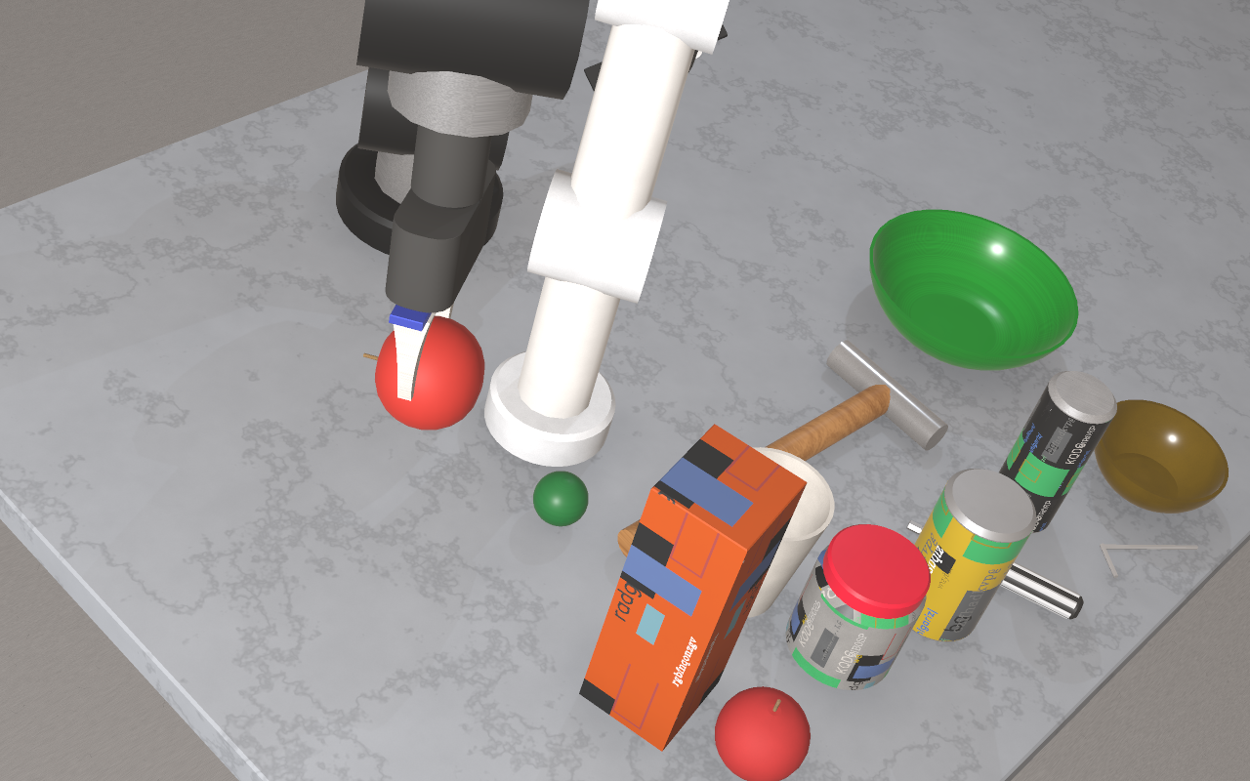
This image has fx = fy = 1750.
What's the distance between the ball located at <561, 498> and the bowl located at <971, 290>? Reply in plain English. Somewhere around 0.50 m.
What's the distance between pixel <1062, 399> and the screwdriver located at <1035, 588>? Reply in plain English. Somewhere around 0.14 m.
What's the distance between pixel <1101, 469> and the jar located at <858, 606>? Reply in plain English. Somewhere around 0.34 m.
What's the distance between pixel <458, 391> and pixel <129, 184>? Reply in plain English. Somewhere around 0.49 m.
